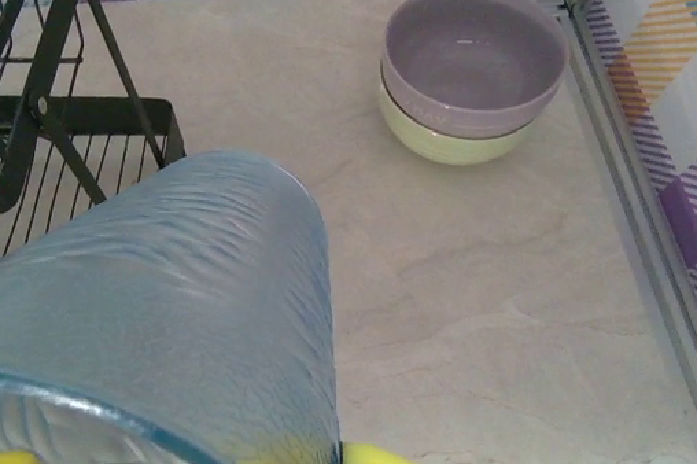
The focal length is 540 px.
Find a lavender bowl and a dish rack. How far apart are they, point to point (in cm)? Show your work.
Lavender bowl: pixel (474, 62), depth ≈ 51.0 cm
Dish rack: pixel (0, 144), depth ≈ 23.4 cm
Gap in the image plane ≈ 32.3 cm
Depth gap = 51.0 − 23.4 = 27.6 cm
Total distance = √(gap in the image plane² + depth gap²) = √(32.3² + 27.6²) = 42.5 cm
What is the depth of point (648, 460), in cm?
41.0
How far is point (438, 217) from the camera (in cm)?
49.9
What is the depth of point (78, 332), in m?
0.062
